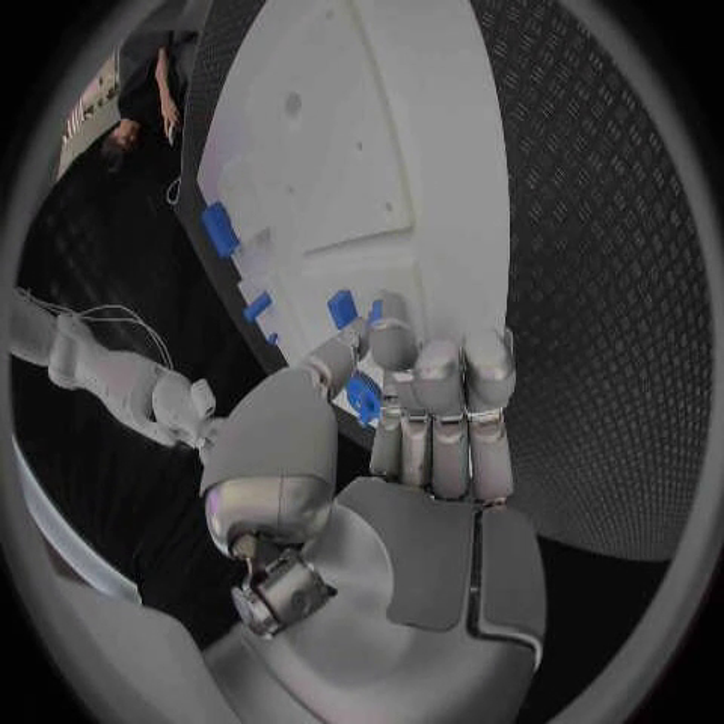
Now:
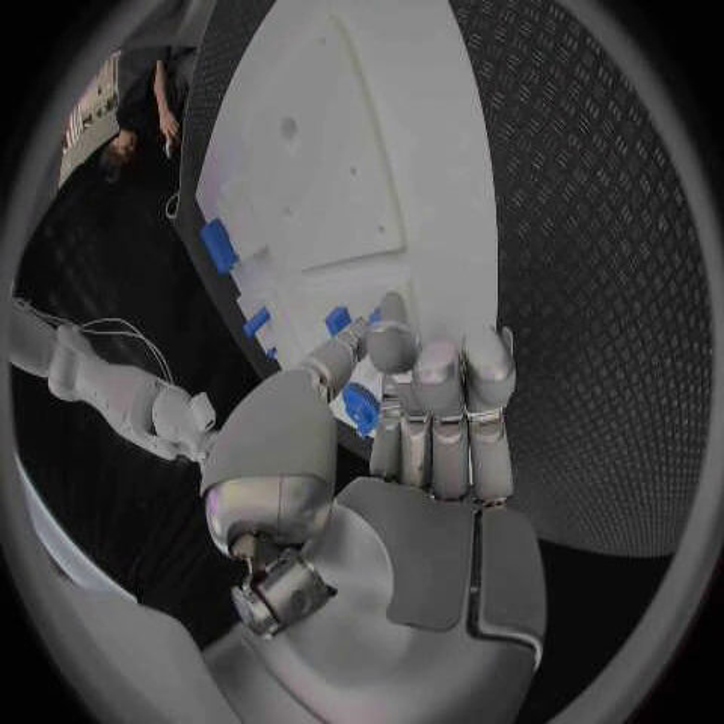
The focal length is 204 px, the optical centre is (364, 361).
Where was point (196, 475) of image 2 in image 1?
[196, 462]
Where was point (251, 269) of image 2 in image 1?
[252, 252]
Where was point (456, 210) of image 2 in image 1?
[466, 190]
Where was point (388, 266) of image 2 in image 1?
[394, 247]
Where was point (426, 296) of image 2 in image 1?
[433, 279]
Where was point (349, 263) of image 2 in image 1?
[353, 244]
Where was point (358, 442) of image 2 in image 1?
[359, 431]
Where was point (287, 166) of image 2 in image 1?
[290, 144]
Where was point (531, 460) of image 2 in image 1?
[535, 455]
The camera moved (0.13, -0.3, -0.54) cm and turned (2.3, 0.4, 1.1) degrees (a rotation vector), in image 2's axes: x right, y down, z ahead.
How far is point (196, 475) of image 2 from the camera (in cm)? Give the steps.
Match in image 1: (196, 462)
Lens distortion: too large to triangulate
Depth ≈ 100.0 cm
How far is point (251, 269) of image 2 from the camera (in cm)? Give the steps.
Match in image 1: (252, 252)
Lens distortion: too large to triangulate
Depth ≈ 24.7 cm
